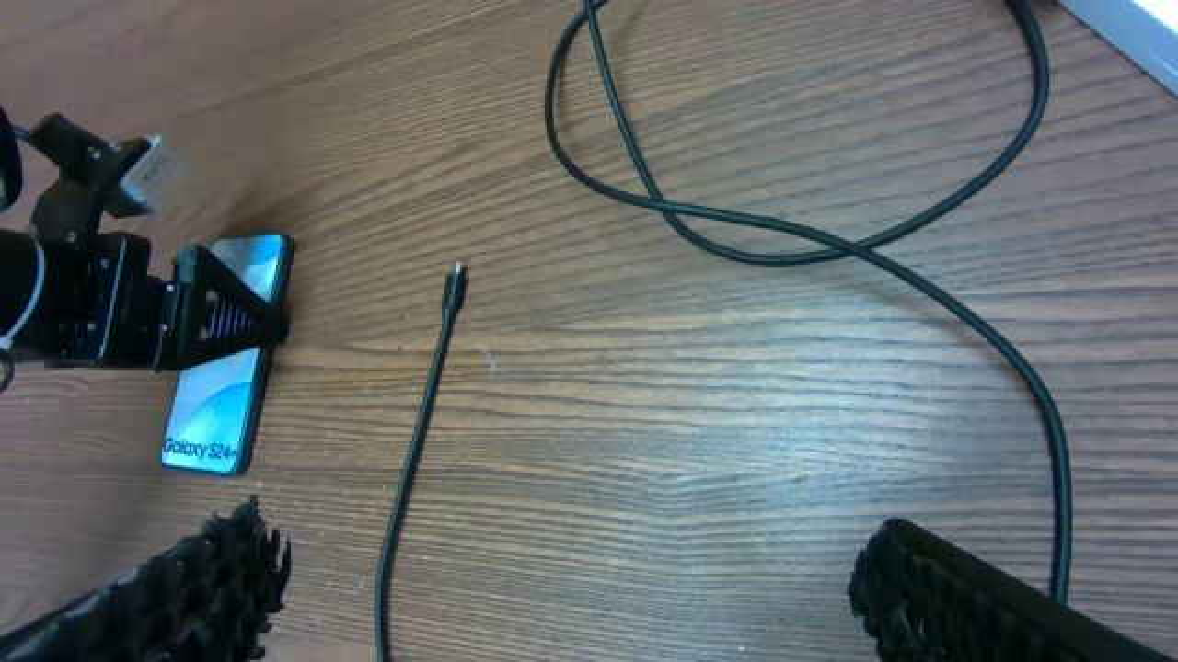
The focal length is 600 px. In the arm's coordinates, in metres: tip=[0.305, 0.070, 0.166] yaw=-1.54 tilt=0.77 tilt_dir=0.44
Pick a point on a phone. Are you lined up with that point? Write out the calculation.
Phone: at (218, 398)
Where the gripper would land, going straight down: (733, 510)
Error right in the picture ≈ -0.317 m
Error up in the picture ≈ 0.062 m
Picture right, in the arm's axes = (cos(yaw), sin(yaw)) = (cos(-1.54), sin(-1.54)) = (0.031, -1.000)
Picture up, in the arm's axes = (-sin(yaw), cos(yaw)) = (1.000, 0.031)
Move = error right × picture right + error up × picture up = -0.317 × (0.031, -1.000) + 0.062 × (1.000, 0.031) = (0.052, 0.319) m
Target = tip + move = (0.305, 0.070) + (0.052, 0.319) = (0.357, 0.389) m
Length of the move = √(0.052² + 0.319²) = 0.323 m
Lined up (within 0.02 m)? 0.323 ≥ 0.02, so no
